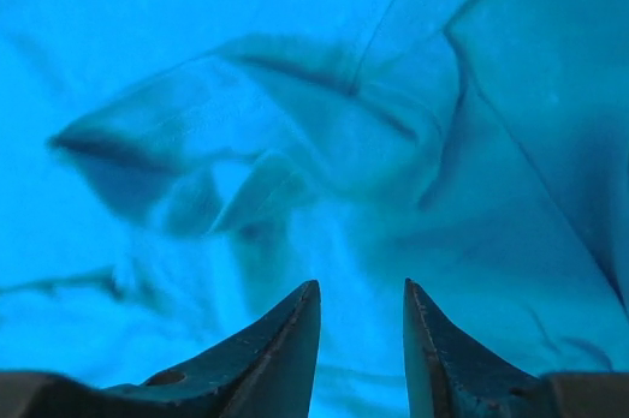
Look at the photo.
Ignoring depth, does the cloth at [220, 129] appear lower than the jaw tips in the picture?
No.
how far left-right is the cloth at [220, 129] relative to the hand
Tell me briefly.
5.3 cm to the left, approximately.
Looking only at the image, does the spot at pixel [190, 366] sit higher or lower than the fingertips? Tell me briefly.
The spot at pixel [190, 366] is lower in the image.
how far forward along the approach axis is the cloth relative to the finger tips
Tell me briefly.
Roughly 6.0 cm ahead of the tips.
